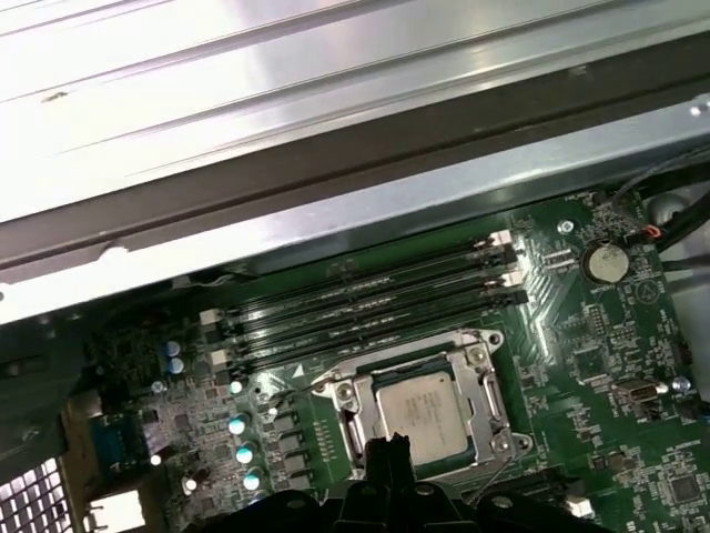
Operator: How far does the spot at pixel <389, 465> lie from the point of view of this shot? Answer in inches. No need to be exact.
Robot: 5
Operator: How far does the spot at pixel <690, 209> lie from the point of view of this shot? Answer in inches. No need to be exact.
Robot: 9
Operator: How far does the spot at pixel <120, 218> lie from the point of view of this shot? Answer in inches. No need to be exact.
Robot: 3
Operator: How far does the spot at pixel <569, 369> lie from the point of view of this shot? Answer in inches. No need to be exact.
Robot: 9
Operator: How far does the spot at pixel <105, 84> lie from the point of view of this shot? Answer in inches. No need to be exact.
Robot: 10
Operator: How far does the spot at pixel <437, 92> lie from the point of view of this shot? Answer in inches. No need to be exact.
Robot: 10
